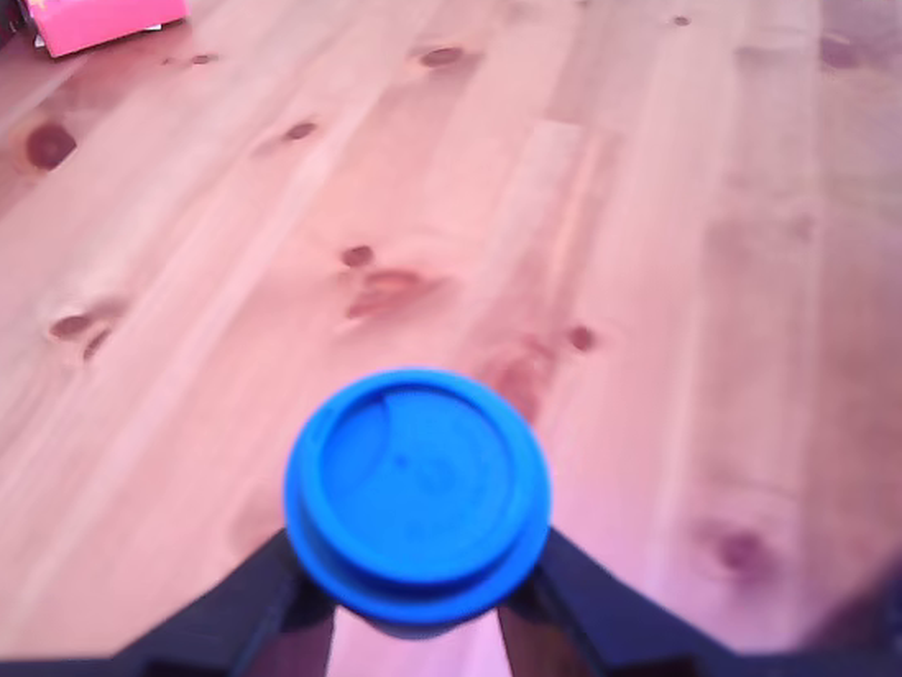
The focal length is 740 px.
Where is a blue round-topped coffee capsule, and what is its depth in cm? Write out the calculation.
Pixel: (418, 497)
Edge pixels: (329, 398), (505, 598)
Size in pixels = sqrt((505 - 329)**2 + (598 - 398)**2) = 266 px
True size ~ 3.4 cm
Distance = focal length * true size / size in pixels = 740 * 3.4 / 266 = 9.5 cm
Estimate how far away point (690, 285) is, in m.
0.326
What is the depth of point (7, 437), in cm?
28.9
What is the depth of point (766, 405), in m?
0.286
